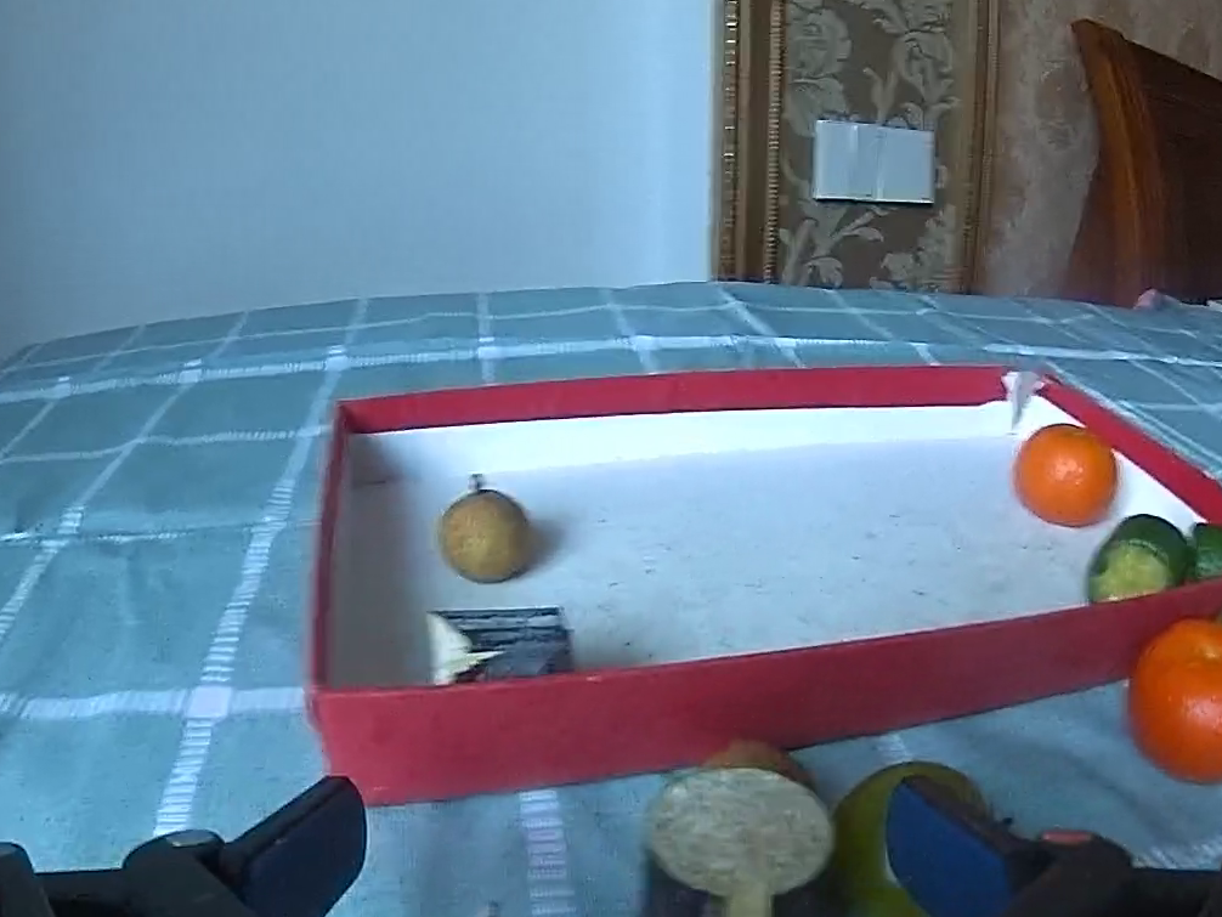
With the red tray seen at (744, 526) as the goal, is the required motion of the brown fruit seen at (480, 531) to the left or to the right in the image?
right
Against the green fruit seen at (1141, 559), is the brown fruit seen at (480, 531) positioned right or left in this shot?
left
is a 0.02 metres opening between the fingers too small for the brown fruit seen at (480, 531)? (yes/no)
Yes.
